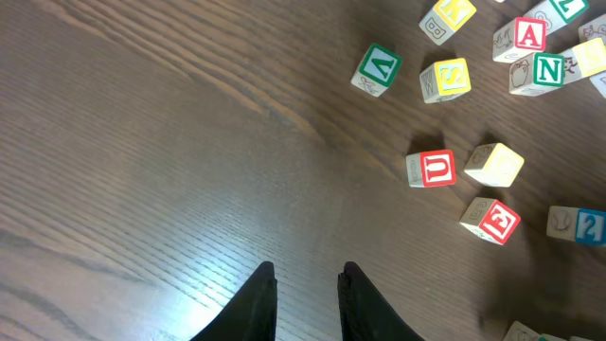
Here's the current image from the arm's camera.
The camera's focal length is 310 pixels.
I'd like to know the width of the yellow block at pixel x=451, y=69. Answer in inches. A rough figure will do. About 1 in
What depth does the camera see the green-lettered cube at pixel x=373, y=79 at (inches)? A rough figure will do. About 10 in
